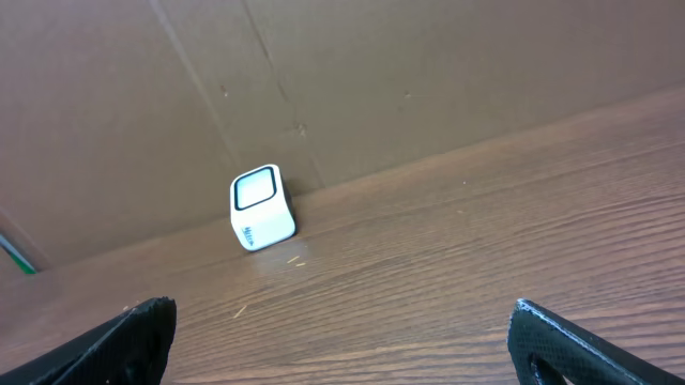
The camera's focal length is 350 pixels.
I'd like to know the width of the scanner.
It measures about 0.095 meters.

